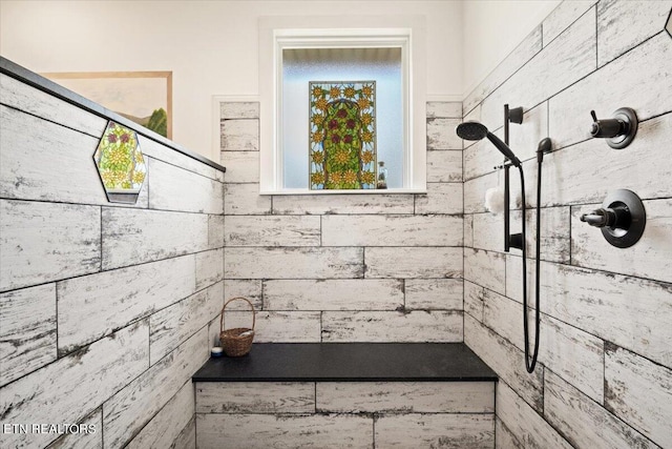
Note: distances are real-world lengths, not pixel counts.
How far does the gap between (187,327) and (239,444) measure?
2.20 ft

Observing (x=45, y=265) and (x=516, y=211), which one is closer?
(x=45, y=265)

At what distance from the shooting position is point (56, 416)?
853mm

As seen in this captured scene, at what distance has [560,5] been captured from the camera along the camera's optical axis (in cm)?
122

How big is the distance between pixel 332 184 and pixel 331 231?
13.5 inches

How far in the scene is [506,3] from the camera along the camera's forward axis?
1611 mm

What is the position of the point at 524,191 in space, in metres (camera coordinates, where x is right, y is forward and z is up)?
(0.74, 1.35, 0.13)

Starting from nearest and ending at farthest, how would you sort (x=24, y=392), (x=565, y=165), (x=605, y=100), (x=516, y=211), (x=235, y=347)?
(x=24, y=392), (x=605, y=100), (x=565, y=165), (x=516, y=211), (x=235, y=347)

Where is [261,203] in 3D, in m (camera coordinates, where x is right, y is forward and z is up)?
(-0.47, 2.16, 0.13)

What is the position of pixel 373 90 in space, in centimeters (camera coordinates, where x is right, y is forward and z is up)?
(25, 233, 91)

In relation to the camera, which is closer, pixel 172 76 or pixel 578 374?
pixel 578 374

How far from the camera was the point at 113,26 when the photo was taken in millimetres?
2168

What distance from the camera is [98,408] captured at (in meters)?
1.01

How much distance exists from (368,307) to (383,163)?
3.11 ft

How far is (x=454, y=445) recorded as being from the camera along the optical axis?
1.72 m

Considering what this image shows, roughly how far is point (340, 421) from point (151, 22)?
2604 mm

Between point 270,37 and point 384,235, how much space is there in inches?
57.2

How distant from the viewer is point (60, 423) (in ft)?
2.84

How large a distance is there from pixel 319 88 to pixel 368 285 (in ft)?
4.45

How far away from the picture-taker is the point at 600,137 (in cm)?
92

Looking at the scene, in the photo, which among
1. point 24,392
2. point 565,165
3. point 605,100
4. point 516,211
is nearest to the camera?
point 24,392

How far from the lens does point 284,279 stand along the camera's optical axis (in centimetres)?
215

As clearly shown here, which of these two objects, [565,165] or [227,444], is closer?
[565,165]
